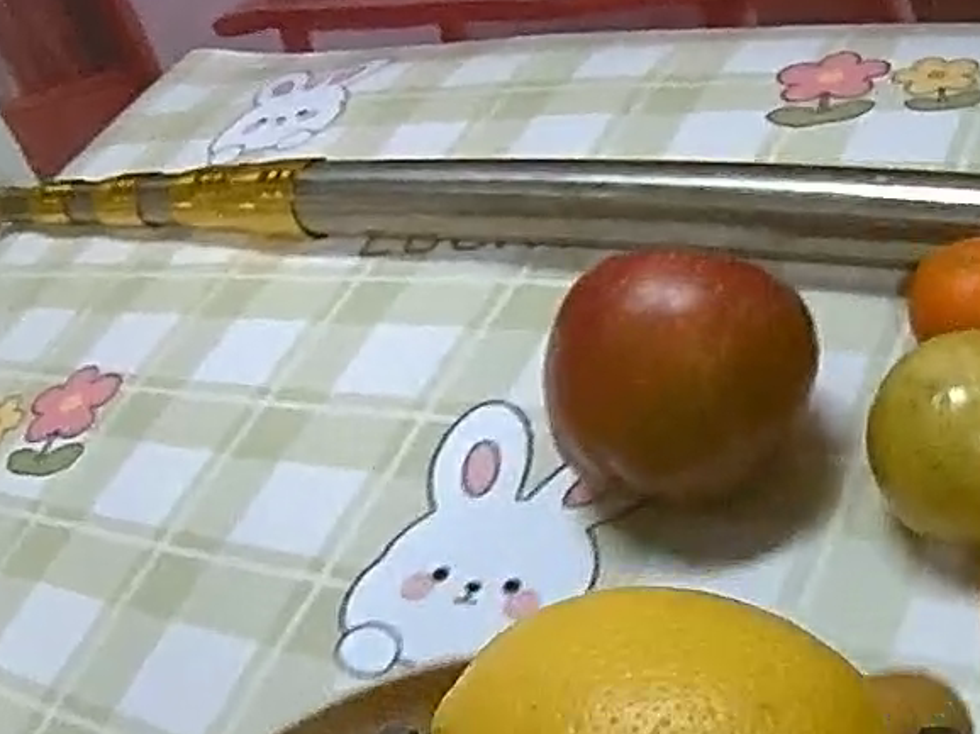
Rotate the picture 90 degrees clockwise: which edge, top or bottom, is the tiny orange at [977, 282] now closer to? bottom
If this photo were rotated 90 degrees clockwise, would the tiny orange at [977, 282] be above or below the red apple at [685, 358]? below
